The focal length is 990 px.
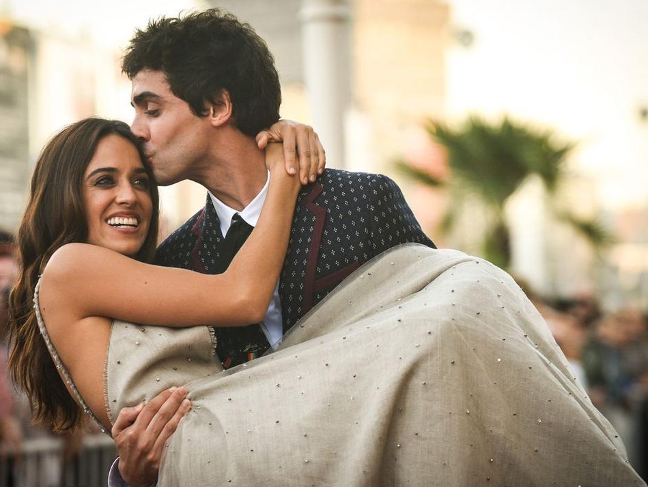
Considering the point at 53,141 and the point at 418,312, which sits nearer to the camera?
the point at 418,312

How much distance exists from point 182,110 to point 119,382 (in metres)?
0.95

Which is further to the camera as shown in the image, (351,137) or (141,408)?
(351,137)

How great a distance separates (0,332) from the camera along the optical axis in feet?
19.6

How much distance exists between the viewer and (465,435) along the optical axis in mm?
2509

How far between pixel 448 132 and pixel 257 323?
1073cm

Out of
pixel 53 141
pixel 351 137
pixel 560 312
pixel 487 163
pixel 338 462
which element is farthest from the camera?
pixel 351 137

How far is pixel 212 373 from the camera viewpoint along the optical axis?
294 cm

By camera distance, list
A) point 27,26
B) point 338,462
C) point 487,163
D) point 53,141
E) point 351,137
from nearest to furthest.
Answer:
point 338,462 → point 53,141 → point 487,163 → point 27,26 → point 351,137

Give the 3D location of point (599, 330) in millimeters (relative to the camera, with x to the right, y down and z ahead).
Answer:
(2990, 944, 10750)

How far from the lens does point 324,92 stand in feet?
18.2

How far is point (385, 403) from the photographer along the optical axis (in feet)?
8.29

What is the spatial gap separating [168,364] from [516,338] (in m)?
0.99

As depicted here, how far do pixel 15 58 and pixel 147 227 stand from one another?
2202 cm

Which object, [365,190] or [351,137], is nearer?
[365,190]

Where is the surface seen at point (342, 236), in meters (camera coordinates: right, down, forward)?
(0.06, -0.02, 3.09)

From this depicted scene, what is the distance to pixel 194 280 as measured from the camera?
285 centimetres

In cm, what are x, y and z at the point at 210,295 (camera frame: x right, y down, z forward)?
(-33, 15, 282)

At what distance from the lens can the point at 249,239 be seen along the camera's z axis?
297cm

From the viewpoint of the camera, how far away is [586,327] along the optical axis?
10464mm

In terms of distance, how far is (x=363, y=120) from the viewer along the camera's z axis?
3623 centimetres

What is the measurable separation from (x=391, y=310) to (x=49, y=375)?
1178 mm

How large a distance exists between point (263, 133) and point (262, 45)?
34 cm
